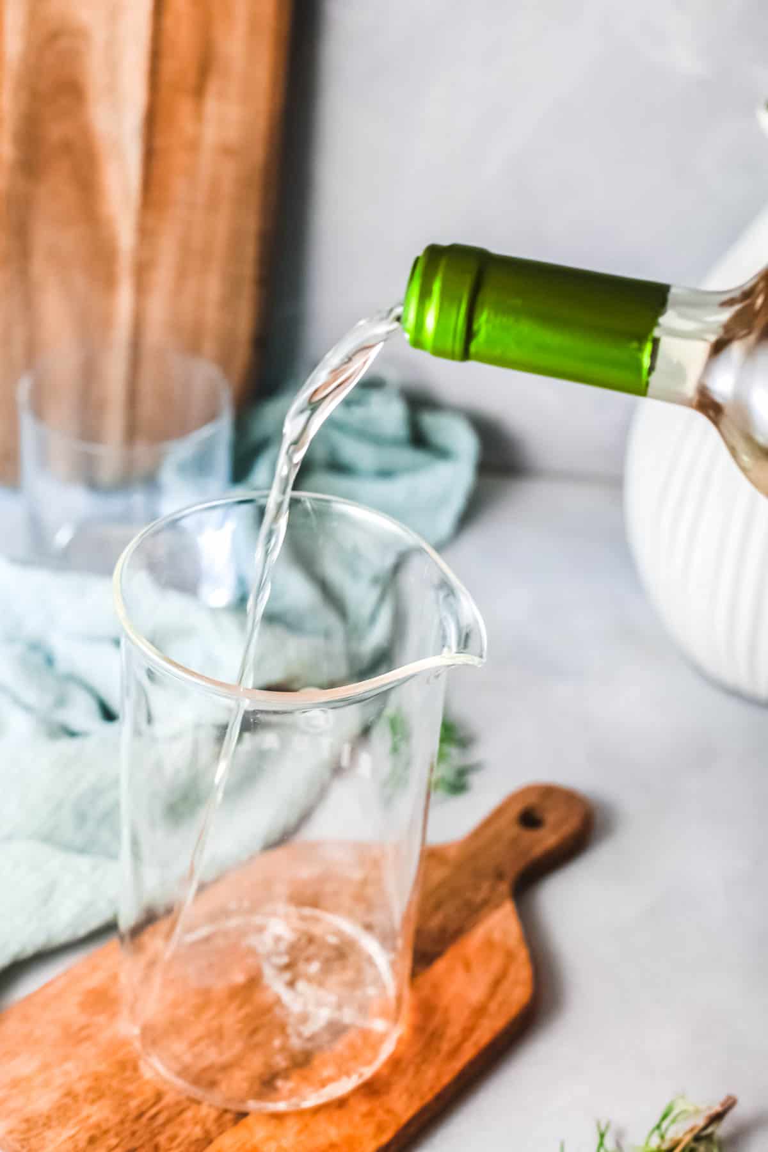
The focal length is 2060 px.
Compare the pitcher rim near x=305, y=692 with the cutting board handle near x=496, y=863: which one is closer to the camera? pitcher rim
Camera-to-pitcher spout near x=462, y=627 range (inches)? 23.9
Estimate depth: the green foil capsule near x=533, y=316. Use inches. 21.4
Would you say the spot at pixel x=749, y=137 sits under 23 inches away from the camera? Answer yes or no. No.
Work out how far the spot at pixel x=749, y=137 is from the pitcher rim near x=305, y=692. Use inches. 14.8
